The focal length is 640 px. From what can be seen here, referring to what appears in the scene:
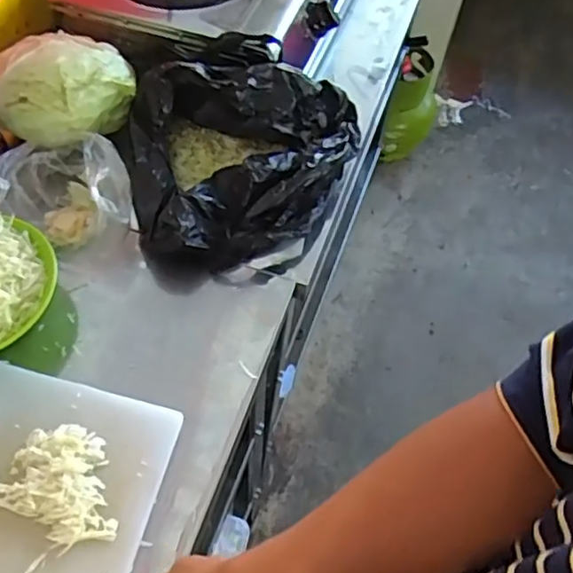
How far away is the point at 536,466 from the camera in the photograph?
38.2 cm

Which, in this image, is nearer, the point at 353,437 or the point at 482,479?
the point at 482,479

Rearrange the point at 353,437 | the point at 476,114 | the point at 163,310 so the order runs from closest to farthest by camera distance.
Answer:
the point at 163,310, the point at 353,437, the point at 476,114

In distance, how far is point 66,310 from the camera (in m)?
0.677

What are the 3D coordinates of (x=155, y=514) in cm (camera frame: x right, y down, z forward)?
(-11.5, 19.9, 57.4)

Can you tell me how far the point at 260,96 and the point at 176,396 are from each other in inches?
13.56

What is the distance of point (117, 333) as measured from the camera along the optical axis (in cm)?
65.9

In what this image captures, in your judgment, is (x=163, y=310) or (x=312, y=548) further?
(x=163, y=310)

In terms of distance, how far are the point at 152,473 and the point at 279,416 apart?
2.762 feet

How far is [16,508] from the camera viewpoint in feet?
1.835

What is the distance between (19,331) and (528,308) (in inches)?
50.45

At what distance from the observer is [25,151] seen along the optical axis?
2.289 ft

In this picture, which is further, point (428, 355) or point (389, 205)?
point (389, 205)

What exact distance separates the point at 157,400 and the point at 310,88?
1.288 feet

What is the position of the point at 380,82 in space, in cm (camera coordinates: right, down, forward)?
(13.4, -29.0, 90.4)

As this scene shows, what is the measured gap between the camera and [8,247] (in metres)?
0.636

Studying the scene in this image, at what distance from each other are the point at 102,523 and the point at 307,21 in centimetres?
65.0

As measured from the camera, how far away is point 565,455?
14.55 inches

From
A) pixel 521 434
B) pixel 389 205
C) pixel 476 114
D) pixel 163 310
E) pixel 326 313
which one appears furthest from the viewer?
pixel 476 114

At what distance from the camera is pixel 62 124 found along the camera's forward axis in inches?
28.23

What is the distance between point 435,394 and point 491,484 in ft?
3.672

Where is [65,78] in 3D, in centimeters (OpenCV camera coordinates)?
(-25.6, -24.1, 71.2)

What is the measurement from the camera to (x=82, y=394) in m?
0.622
